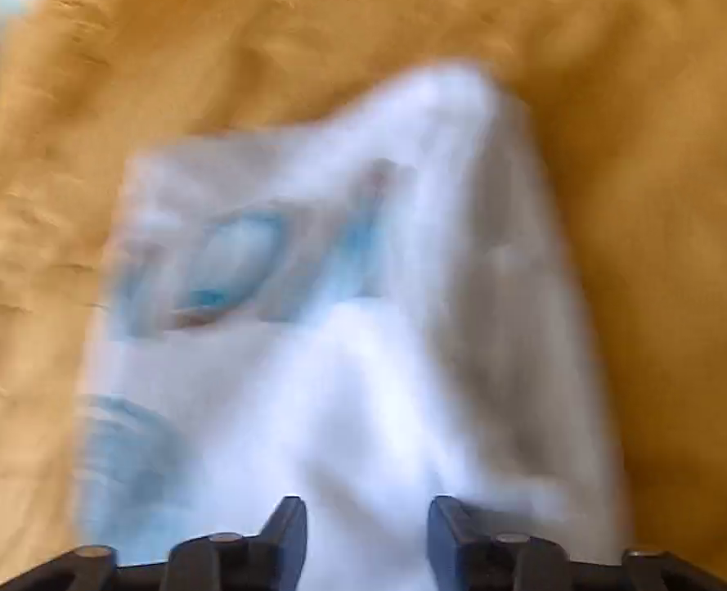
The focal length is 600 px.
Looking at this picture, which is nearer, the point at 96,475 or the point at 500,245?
the point at 500,245

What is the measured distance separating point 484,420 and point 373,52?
0.315 meters

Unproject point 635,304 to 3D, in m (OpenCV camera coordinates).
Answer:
(0.081, 0.001, 0.170)

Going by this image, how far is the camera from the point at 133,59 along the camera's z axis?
2.449 feet

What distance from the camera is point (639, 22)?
10.19 inches

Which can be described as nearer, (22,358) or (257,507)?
(257,507)

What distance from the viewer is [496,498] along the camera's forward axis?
0.427 feet

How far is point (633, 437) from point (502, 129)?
13.2cm

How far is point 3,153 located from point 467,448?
92.6 cm

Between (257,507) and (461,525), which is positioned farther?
(257,507)

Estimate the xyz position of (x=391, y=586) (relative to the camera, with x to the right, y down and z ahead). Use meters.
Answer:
(0.008, 0.079, 0.153)

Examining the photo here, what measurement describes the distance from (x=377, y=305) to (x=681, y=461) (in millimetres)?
107

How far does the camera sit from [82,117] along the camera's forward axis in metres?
0.732

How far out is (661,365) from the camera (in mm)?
155

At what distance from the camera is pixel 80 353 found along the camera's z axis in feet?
1.265

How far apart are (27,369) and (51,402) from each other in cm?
7.9

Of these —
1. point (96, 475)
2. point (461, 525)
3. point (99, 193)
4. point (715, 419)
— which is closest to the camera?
point (461, 525)

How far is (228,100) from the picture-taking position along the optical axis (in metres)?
0.477

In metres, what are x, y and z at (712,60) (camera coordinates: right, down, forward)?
(0.144, -0.103, 0.212)

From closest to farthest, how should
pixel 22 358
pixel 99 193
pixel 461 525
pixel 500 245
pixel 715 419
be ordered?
pixel 461 525, pixel 715 419, pixel 500 245, pixel 22 358, pixel 99 193

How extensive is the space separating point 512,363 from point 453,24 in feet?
0.900

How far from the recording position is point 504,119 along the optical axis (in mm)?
234

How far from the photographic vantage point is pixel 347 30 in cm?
44.0
